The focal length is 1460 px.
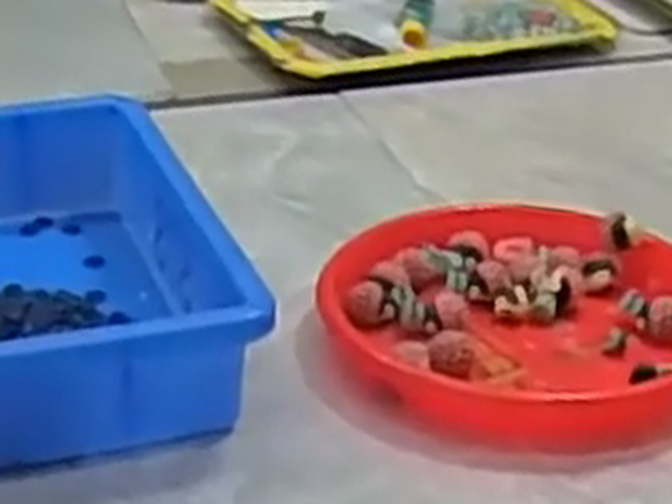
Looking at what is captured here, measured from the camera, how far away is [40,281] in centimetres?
69.3

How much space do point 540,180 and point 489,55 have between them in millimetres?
189

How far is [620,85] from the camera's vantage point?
3.147 ft

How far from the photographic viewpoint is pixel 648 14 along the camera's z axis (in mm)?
1057

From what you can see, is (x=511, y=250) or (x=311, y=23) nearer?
(x=511, y=250)

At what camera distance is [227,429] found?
1.928ft

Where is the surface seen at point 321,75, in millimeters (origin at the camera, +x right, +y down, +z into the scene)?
(-10, -113, 948)

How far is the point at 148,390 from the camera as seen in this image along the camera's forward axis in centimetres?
56.7

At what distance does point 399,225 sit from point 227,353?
0.163 meters

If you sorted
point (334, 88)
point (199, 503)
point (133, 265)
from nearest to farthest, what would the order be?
point (199, 503) < point (133, 265) < point (334, 88)

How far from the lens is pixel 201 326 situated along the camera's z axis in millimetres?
568

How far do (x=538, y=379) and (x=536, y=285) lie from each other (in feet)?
0.201

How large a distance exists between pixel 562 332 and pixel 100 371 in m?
0.222

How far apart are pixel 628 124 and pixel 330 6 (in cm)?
26.2

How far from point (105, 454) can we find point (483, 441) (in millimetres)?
155

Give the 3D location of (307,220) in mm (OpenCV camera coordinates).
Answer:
(-15, -17, 772)

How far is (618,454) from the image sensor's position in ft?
1.945

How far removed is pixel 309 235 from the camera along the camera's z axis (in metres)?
0.751

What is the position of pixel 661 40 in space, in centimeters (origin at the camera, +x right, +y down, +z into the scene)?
(22.4, -14.5, 101.8)

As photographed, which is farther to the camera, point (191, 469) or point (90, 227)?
point (90, 227)

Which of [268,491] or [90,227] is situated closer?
[268,491]

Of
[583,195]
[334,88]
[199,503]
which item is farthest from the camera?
[334,88]

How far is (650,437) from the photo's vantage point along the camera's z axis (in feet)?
1.972
